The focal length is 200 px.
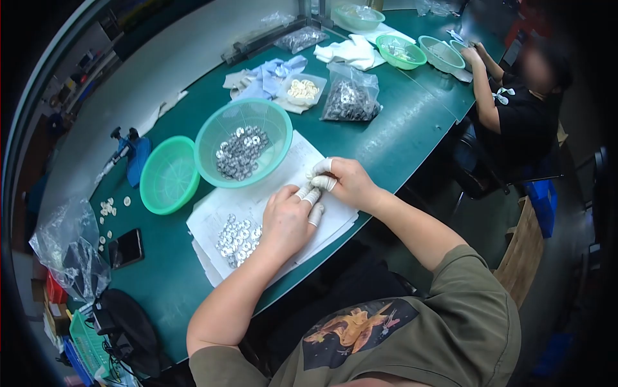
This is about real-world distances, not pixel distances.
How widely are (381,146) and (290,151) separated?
0.619 ft

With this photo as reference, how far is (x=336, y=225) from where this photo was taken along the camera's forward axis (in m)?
0.339

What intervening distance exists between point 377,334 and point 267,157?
1.197 ft

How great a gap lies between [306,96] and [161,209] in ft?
1.273

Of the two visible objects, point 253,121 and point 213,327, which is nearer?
point 213,327

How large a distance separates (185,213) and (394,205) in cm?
39.2

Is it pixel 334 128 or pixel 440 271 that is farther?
pixel 334 128

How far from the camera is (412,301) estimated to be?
0.246m

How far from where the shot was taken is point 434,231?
287 millimetres

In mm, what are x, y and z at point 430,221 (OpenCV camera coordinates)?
(218, 41, 294)

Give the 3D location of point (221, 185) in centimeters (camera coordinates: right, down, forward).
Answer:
(-14.4, -2.1, 32.3)

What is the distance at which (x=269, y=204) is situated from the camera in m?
0.315

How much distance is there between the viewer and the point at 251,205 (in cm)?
35.5

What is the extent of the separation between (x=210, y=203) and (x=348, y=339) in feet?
1.155

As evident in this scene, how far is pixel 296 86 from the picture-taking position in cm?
41.2

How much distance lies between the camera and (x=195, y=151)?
0.327m

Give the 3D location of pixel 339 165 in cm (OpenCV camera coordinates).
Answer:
(5.2, -4.8, 29.2)

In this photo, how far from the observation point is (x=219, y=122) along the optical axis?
0.364 m

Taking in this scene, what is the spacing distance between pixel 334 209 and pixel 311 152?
0.395 feet

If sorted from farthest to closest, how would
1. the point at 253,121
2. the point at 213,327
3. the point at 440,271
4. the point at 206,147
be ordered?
1. the point at 253,121
2. the point at 206,147
3. the point at 440,271
4. the point at 213,327

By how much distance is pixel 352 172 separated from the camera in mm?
286

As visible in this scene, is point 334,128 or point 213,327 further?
point 334,128

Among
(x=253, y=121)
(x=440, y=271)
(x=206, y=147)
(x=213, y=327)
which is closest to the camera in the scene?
(x=213, y=327)
